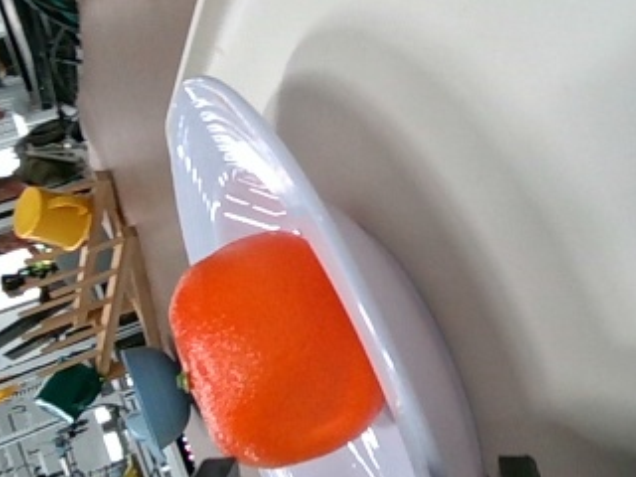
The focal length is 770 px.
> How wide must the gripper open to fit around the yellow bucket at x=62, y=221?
Around 6.3 centimetres.
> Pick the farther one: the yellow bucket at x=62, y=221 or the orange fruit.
The yellow bucket.
